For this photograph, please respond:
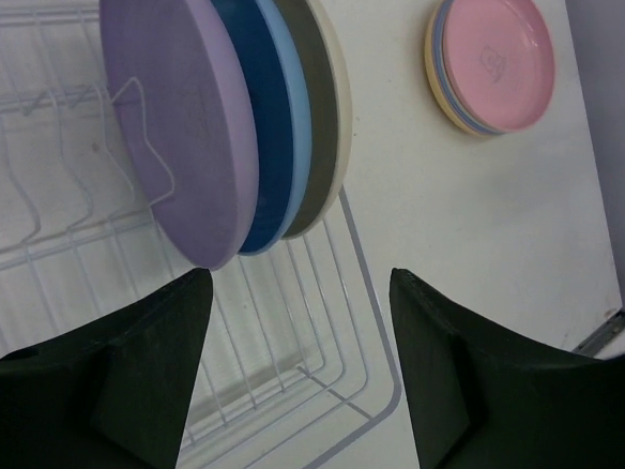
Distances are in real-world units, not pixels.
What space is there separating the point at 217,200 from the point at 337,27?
326 millimetres

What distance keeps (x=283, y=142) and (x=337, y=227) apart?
9.73 inches

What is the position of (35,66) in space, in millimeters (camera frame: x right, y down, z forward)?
(-210, -127, 315)

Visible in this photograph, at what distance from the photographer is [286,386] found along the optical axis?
42.0 centimetres

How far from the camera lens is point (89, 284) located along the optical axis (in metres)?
0.33

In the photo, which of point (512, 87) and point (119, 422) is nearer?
point (119, 422)

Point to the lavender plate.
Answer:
[179, 119]

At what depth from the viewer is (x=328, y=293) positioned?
44.9 centimetres

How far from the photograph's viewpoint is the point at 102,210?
33.6 centimetres

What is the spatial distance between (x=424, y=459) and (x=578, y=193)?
2.525 ft

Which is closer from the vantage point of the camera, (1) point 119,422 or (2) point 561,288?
(1) point 119,422

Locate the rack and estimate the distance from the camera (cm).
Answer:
(370,322), 47.8 cm

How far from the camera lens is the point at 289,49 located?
207mm

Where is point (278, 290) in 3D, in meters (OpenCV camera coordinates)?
(-0.034, 0.056, 0.418)

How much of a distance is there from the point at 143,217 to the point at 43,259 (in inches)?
3.13

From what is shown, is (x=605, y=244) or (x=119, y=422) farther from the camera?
(x=605, y=244)

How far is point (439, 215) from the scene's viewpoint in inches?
21.24

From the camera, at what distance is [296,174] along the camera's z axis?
0.22 meters

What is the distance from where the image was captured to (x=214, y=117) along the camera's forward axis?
0.20 meters
